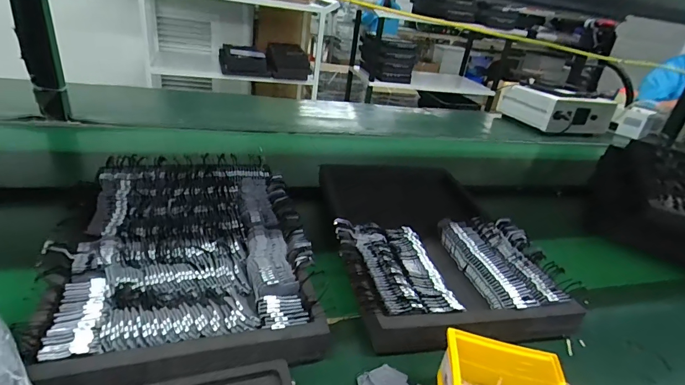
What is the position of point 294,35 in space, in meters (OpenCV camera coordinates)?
(-0.315, -1.021, 2.480)

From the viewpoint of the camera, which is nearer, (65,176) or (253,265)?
(253,265)

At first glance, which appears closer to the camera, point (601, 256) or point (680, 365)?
point (680, 365)

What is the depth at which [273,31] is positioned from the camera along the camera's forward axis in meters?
2.49

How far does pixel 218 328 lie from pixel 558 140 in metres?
1.02

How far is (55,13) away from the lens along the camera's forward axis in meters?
1.79

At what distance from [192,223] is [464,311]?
39.1 centimetres

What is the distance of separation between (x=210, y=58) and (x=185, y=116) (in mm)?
708

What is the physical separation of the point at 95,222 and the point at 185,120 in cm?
163.1

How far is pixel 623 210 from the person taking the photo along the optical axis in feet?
2.58

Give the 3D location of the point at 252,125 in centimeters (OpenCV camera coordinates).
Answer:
(-49.5, -37.0, 209.7)

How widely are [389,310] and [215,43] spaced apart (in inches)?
97.30

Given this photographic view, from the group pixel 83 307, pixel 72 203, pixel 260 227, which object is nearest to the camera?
pixel 83 307

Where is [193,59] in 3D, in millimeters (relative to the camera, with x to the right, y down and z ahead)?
(-982, -876, 2511)

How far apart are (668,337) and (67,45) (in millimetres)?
2429

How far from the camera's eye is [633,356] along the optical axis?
498 millimetres

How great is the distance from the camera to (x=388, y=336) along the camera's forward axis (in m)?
0.44

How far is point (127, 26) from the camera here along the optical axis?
6.330ft

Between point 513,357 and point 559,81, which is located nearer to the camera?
point 513,357

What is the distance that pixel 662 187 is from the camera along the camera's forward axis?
0.66 metres

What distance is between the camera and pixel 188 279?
457mm

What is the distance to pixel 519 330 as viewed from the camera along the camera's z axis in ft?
1.58

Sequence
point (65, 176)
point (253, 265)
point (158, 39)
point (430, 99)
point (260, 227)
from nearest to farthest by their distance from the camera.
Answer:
point (253, 265), point (260, 227), point (65, 176), point (430, 99), point (158, 39)
